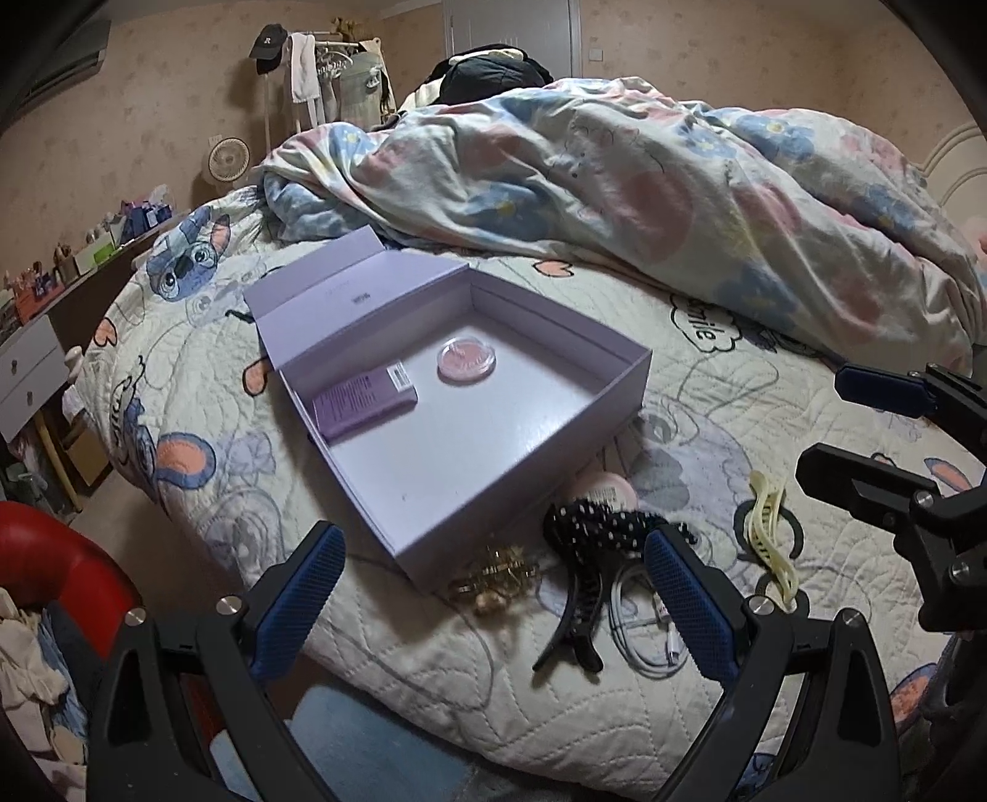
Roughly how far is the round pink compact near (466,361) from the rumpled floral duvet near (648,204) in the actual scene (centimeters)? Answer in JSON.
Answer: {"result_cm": 31.7}
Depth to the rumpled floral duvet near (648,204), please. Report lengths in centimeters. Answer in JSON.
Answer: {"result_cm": 39.6}
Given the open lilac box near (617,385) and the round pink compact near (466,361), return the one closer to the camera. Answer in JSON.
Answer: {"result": "open lilac box"}
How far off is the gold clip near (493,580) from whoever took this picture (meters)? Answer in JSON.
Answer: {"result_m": 0.194}
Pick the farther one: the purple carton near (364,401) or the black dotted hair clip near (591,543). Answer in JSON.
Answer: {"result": "purple carton"}
